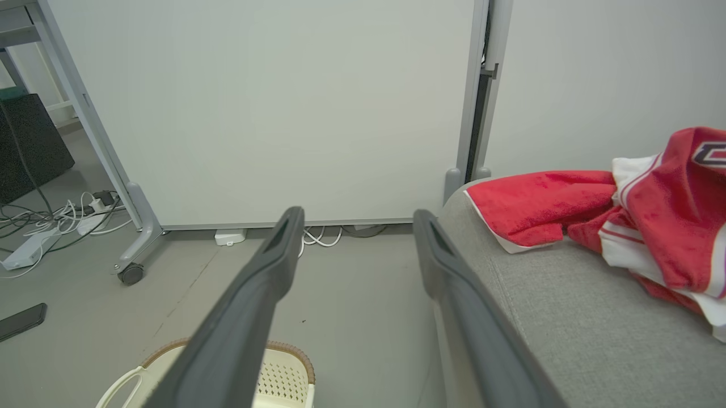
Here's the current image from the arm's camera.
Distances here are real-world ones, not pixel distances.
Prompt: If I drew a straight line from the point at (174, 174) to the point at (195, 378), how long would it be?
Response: 35.5 in

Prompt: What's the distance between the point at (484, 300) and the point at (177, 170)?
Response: 35.9 in

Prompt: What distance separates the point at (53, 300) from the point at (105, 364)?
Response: 14.5 in

